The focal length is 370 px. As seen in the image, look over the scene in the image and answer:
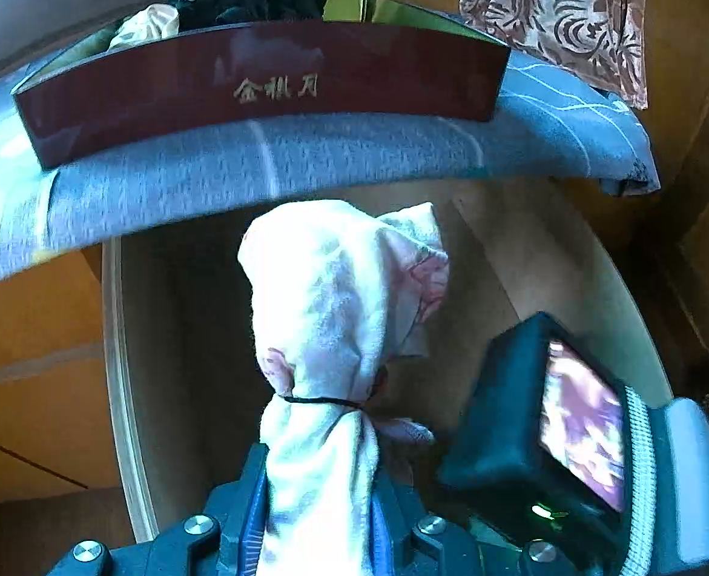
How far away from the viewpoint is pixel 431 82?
6.83 inches

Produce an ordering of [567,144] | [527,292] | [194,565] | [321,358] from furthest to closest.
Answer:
[527,292] → [567,144] → [321,358] → [194,565]

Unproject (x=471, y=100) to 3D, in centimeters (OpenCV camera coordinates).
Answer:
(6.7, -10.8, 18.5)

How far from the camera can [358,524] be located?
0.261ft

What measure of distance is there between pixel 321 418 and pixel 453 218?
331 millimetres

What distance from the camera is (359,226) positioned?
0.337ft

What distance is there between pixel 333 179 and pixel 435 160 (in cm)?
5.1

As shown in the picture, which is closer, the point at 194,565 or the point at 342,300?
the point at 194,565

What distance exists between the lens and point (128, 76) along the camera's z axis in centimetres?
12.5

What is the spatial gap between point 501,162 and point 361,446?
161 millimetres

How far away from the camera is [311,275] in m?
0.093

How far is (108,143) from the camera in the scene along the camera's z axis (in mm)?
142

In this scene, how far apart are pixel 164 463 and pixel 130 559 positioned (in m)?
0.109

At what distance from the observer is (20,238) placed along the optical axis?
112 mm

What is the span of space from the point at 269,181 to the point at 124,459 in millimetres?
135

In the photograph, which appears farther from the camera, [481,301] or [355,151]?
[481,301]

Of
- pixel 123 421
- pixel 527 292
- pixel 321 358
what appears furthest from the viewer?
pixel 527 292

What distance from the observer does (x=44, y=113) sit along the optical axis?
116 millimetres

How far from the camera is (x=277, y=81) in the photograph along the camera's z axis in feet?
0.502

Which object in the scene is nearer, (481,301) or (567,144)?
(567,144)

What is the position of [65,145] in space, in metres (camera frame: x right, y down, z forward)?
(-0.135, -0.078, 0.132)

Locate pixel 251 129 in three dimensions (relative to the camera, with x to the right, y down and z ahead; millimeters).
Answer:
(-45, -75, 157)
